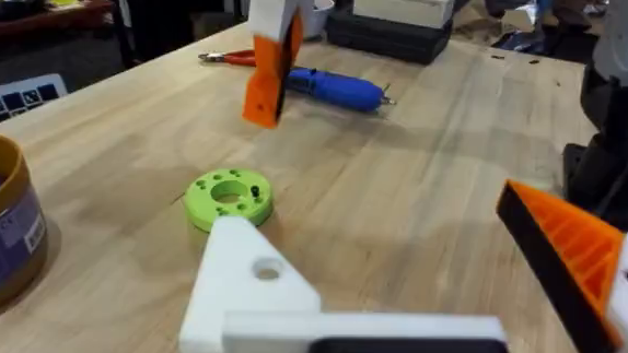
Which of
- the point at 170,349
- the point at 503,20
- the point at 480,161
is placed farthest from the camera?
the point at 503,20

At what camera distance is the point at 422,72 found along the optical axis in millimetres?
748

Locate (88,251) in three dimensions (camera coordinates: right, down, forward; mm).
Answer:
(-206, 69, 367)

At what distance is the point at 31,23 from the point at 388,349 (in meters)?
1.56

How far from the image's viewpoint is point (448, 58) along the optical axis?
81.4 cm

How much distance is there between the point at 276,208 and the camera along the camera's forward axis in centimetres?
42.5

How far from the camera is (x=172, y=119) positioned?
0.57 m

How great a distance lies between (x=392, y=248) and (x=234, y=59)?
1.671ft

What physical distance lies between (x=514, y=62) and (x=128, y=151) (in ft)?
2.42

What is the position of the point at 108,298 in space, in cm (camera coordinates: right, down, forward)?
(-16.8, 10.0, 32.8)

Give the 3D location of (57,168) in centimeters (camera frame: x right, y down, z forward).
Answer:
(-29.7, -0.9, 46.5)

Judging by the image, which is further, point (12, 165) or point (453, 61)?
point (453, 61)

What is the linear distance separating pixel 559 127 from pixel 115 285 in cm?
61.7

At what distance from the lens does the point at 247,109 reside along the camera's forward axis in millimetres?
440

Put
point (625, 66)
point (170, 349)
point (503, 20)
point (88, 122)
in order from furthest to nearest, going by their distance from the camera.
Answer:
point (503, 20)
point (88, 122)
point (625, 66)
point (170, 349)

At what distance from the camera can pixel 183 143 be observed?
0.52 meters

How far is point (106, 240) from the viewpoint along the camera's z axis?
0.38 m

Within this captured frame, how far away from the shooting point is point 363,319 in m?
0.10

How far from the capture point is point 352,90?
585 millimetres

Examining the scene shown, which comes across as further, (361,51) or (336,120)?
(361,51)

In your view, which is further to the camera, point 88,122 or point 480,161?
point 88,122

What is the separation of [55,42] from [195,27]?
2075 millimetres

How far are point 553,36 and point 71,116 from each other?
143.3cm
